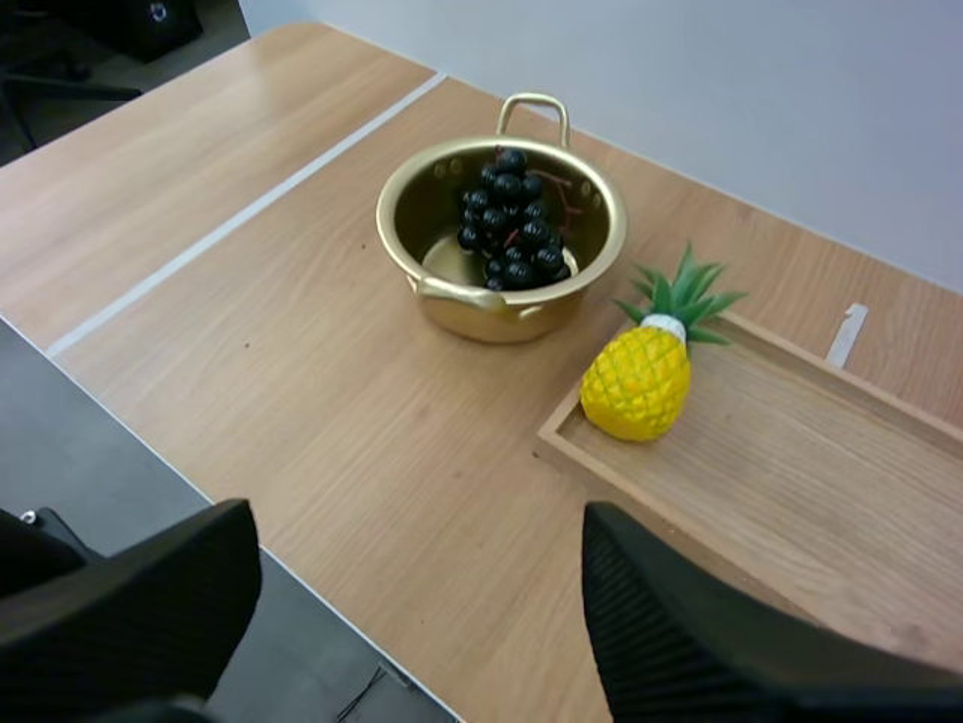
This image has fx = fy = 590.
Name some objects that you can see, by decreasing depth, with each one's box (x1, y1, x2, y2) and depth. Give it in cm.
- gold metal pot: [376, 93, 627, 343], 43.1 cm
- wooden tray: [537, 316, 963, 669], 34.5 cm
- yellow toy pineapple: [579, 246, 745, 441], 31.8 cm

